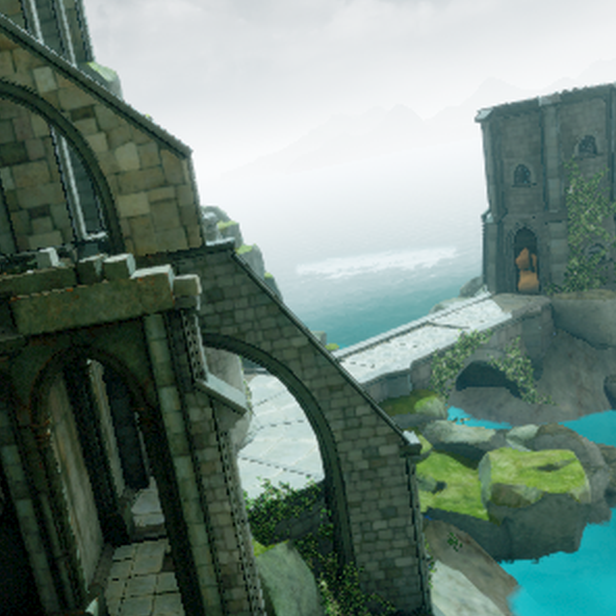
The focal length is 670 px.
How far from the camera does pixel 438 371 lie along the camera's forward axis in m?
30.4

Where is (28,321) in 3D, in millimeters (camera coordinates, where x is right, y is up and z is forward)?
(-5296, -262, 11812)

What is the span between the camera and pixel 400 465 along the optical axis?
1778cm

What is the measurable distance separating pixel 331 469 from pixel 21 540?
8.05 metres

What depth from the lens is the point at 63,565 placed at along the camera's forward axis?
13.1 m

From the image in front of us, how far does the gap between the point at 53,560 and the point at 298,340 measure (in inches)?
302

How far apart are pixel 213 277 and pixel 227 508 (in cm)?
569

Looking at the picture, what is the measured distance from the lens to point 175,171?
51.1ft

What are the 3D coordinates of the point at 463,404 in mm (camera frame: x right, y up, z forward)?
(7760, -5180, 36738)

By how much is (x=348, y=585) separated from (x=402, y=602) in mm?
1584

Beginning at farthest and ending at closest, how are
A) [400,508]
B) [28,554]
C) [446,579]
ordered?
[446,579]
[400,508]
[28,554]

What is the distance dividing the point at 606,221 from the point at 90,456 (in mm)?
29443

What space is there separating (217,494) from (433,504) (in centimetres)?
1225

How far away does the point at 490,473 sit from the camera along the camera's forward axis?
23802 millimetres

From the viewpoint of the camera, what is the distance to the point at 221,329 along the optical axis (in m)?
16.5

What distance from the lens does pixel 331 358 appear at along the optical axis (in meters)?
16.9

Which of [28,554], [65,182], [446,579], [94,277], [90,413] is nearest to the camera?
[94,277]

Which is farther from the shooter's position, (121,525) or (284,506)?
(284,506)

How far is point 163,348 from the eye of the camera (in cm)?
1234

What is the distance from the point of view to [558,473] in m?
23.4

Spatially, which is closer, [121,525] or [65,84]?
[65,84]

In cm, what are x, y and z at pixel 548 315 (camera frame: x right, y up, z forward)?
(1154, -47, 3578)

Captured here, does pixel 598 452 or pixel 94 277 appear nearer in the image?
pixel 94 277
